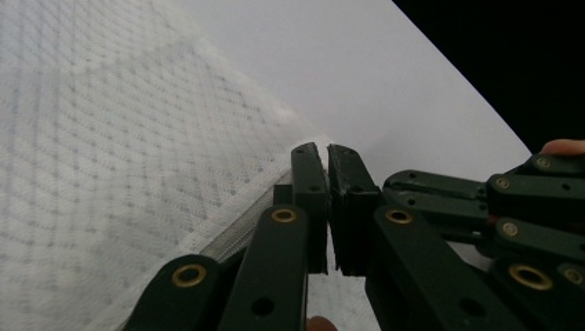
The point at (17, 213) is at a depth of 10.5 cm.
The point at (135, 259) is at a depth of 10.2 cm.
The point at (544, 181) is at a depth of 12.7 cm.
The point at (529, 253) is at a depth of 11.1 cm.
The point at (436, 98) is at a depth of 27.9 cm.
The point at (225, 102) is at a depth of 16.6 cm.
